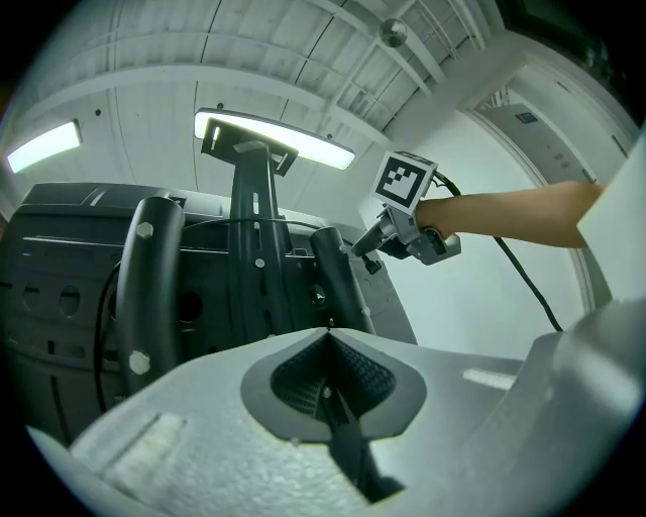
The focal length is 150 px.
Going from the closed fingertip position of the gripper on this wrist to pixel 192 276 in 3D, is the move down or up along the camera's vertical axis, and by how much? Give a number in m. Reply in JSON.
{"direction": "up", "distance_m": 0.033}

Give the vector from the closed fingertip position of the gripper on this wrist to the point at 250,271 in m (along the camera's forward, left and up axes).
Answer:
(0.053, 0.092, 0.037)

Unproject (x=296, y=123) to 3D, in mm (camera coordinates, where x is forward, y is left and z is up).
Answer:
(1054, 247, 1143)

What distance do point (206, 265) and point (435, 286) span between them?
4.407 ft

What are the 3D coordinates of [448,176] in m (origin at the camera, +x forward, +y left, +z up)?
(0.871, -0.920, 0.598)

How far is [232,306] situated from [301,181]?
1.84 meters

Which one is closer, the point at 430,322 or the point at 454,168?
the point at 454,168

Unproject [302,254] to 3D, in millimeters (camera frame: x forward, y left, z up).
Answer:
(246, 37, 2)

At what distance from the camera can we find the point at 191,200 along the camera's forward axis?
249 mm

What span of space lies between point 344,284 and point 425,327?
1330mm

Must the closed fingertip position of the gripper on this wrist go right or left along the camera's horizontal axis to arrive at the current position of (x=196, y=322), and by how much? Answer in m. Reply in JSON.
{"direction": "left", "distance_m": 0.126}

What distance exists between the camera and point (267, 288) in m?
0.17

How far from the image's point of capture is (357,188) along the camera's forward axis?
167.2 centimetres

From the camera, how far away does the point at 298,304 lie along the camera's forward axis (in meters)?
0.18

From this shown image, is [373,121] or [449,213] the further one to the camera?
[373,121]

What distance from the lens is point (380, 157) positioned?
53.84 inches

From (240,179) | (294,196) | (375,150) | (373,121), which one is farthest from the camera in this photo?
(294,196)

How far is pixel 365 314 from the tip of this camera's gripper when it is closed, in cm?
8.6

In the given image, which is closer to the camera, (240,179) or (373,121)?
(240,179)

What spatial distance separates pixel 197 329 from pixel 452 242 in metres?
0.33

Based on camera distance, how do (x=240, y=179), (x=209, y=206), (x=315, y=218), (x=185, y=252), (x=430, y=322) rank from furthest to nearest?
1. (x=430, y=322)
2. (x=315, y=218)
3. (x=209, y=206)
4. (x=240, y=179)
5. (x=185, y=252)

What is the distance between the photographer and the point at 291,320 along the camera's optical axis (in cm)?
16.7

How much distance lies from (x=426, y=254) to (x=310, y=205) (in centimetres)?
210.5

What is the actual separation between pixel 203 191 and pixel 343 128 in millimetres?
1590

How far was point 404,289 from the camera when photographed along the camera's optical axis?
4.139 feet

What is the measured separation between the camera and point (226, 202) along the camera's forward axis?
313 millimetres

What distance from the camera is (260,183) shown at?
0.762 ft
